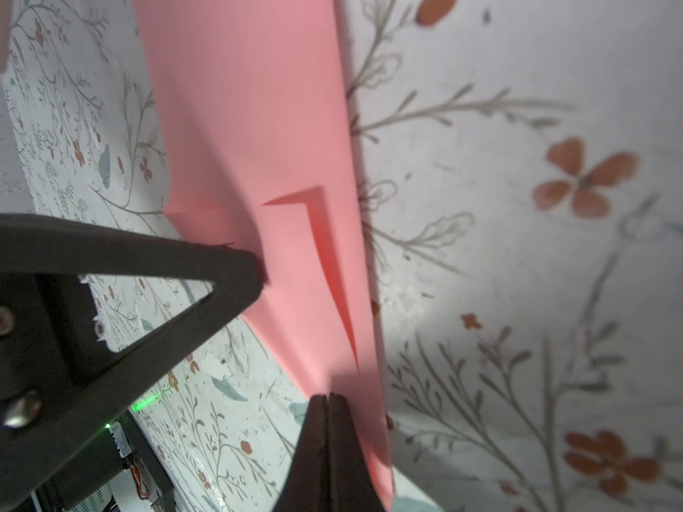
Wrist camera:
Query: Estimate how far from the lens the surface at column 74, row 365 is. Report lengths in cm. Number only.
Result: 9
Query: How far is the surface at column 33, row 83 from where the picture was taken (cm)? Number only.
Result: 22
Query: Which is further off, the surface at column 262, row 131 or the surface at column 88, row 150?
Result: surface at column 88, row 150
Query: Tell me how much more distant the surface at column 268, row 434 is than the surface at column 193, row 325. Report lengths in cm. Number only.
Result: 5
